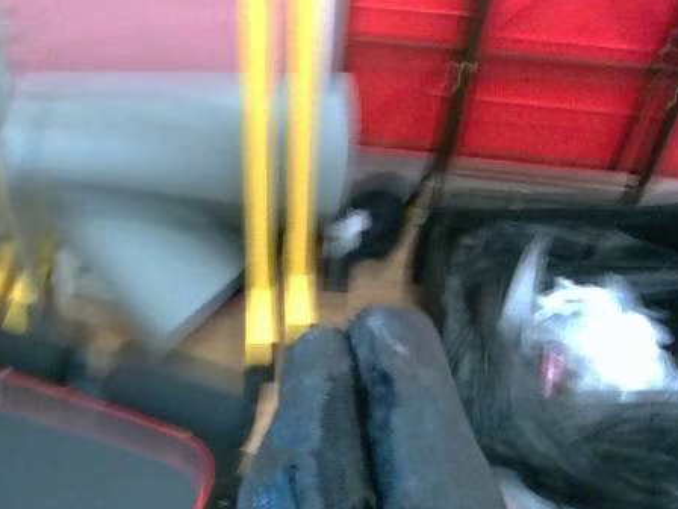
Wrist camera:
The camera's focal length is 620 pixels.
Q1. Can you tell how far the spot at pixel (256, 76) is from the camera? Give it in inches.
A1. Roughly 35.3 inches.

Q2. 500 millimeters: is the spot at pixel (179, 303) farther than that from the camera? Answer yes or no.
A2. yes

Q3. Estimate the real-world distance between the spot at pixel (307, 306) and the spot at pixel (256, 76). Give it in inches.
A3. About 17.4 inches.

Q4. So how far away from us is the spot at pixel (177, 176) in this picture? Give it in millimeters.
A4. 1010 millimeters or so.

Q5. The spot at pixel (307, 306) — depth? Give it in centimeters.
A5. About 114.6 centimeters.

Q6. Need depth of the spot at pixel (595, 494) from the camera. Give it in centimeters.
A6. That's 84.6 centimeters.

